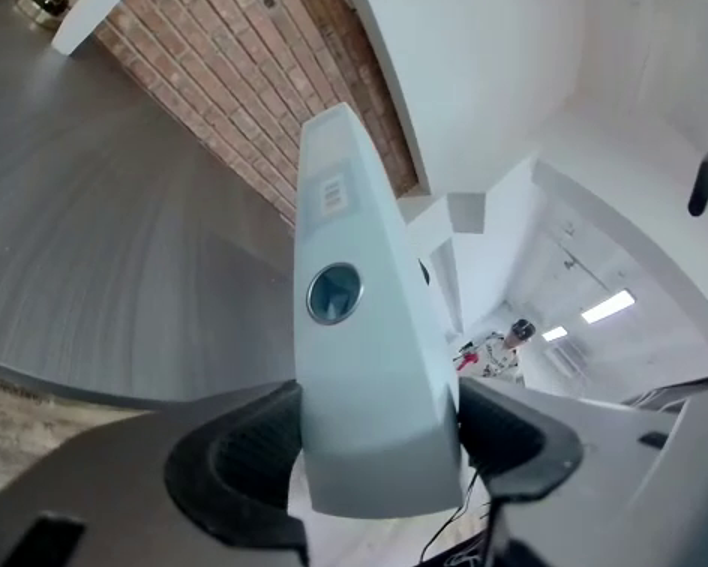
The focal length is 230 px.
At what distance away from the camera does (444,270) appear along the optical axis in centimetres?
233.9

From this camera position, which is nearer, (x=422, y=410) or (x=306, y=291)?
(x=422, y=410)

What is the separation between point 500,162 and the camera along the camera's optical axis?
1057mm

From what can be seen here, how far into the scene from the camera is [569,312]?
3187mm

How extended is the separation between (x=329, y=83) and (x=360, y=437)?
101.2cm

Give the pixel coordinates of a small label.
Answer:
[333, 195]

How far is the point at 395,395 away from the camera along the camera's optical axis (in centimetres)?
7.8

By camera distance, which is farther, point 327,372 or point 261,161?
point 261,161

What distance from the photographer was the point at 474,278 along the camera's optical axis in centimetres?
255.4

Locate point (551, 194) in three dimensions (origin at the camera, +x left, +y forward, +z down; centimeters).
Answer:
(-133.0, 113.1, -60.1)

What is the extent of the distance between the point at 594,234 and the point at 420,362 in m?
3.361

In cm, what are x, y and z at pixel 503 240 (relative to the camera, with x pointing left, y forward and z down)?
(-172.1, 225.4, -48.6)

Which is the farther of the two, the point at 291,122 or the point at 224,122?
the point at 291,122

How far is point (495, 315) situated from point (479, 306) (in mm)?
1919

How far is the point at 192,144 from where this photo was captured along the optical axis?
570 millimetres

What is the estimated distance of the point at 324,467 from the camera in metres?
0.078

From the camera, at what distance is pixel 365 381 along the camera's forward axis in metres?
0.085

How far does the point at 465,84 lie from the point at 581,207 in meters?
1.059
